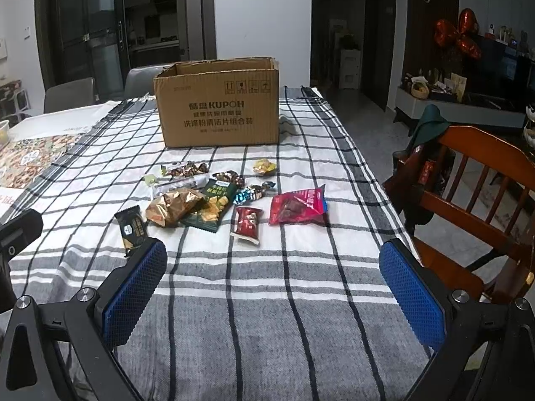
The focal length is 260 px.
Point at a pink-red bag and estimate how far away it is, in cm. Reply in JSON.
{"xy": [299, 208], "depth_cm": 32.4}
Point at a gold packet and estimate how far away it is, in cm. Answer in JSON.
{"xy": [175, 205], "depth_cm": 31.2}
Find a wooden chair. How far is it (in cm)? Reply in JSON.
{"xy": [494, 152], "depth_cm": 40.2}
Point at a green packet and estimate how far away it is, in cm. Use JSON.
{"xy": [213, 208], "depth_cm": 33.5}
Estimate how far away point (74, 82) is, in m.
0.875
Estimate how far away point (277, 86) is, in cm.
45.2
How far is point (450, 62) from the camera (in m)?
2.107
